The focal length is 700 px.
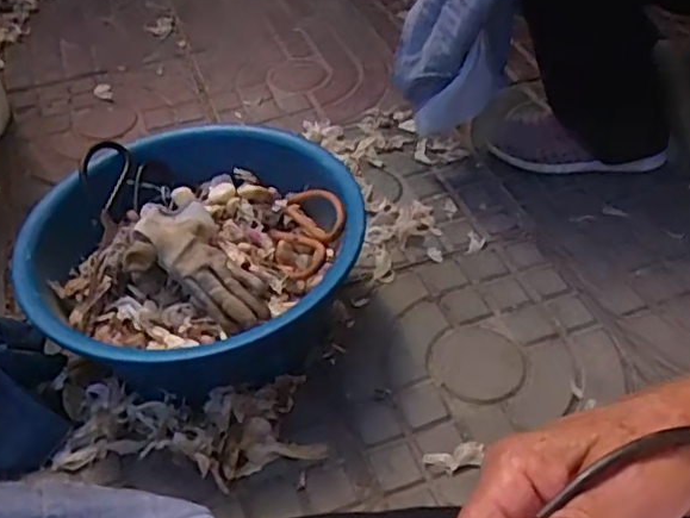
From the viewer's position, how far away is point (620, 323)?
2.359 ft

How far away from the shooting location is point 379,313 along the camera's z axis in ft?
2.492

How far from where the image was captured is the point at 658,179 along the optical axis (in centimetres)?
84.2

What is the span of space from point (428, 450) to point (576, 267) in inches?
10.91

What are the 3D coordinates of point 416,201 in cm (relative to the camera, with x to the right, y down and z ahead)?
(8.8, -7.0, 86.8)

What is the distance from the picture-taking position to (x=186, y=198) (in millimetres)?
784

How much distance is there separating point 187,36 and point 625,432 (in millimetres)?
1090

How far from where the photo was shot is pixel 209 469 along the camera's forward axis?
62.4cm

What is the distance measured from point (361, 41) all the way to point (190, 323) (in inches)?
25.13

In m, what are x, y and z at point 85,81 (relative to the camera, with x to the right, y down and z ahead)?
(-0.412, -0.282, 1.112)

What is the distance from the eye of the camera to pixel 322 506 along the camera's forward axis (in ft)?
2.056

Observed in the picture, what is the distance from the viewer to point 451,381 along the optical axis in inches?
27.19

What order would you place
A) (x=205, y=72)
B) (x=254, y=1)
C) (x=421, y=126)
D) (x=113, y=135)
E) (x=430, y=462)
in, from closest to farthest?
(x=430, y=462)
(x=421, y=126)
(x=113, y=135)
(x=205, y=72)
(x=254, y=1)

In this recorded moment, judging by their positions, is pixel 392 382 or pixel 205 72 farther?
pixel 205 72

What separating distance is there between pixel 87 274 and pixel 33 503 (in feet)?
0.987

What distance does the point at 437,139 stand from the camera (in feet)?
3.022

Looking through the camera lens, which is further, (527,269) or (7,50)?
(7,50)

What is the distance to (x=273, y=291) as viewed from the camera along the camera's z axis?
70.3 centimetres

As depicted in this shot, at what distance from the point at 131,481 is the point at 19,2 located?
3.268 ft

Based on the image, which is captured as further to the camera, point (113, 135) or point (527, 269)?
point (113, 135)

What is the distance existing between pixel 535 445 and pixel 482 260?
0.558 meters

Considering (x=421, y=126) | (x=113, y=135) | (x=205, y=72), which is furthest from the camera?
(x=205, y=72)

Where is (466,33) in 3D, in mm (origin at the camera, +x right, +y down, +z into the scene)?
(128, -238, 752)
